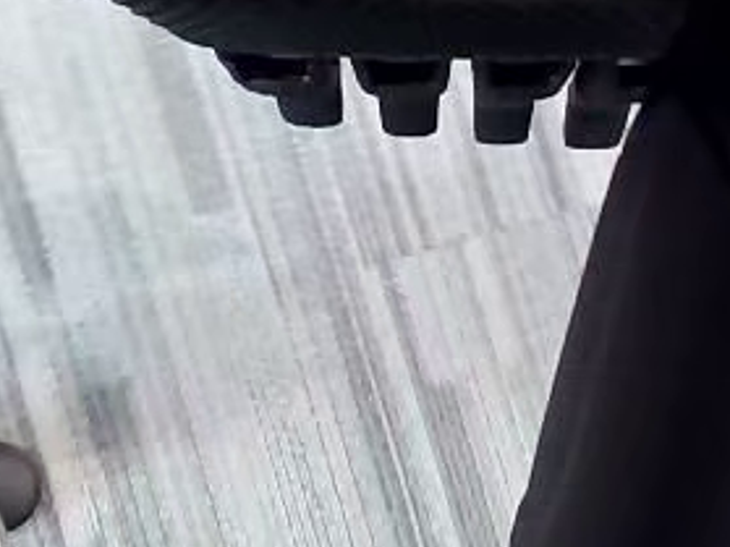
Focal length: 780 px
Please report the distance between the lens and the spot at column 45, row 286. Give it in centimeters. 55.7
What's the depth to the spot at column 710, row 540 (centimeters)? 4.9
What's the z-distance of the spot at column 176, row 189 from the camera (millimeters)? 577
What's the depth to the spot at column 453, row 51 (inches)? 2.9
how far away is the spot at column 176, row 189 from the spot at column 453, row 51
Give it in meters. 0.524
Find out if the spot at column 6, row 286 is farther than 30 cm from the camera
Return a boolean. true
